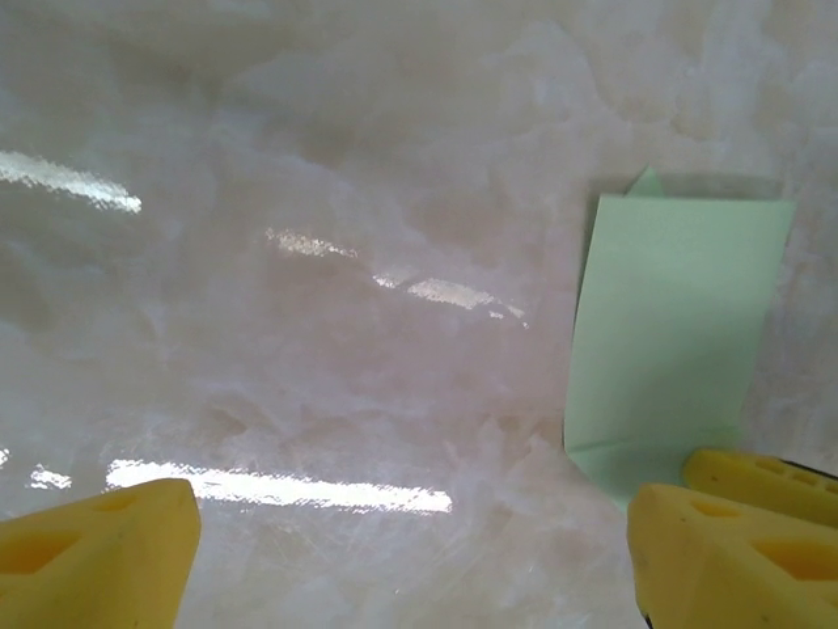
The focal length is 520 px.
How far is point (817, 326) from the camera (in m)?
0.238
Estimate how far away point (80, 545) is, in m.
0.068
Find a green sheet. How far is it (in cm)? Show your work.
Location: (682, 269)
Endpoints: (630, 498), (698, 199)
Apparent size = √((698 - 630)² + (498 - 199)²) = 307 px
Physical size ≈ 12.5 cm
Distance from the camera = focal length · physical size / apparent size = 520 · 12.5 / 307 = 21.2 cm
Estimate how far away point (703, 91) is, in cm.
18.0
